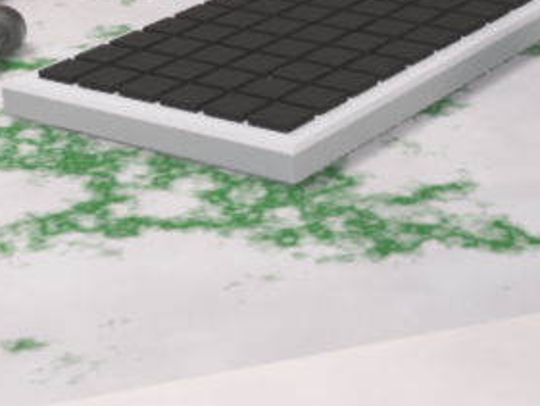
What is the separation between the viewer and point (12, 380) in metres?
0.442

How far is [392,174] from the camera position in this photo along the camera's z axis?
55.3 cm

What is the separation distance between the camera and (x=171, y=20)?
661 mm

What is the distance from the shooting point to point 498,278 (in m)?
0.480

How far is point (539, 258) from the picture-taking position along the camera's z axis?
0.490 metres

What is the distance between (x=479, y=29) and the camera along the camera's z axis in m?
0.642
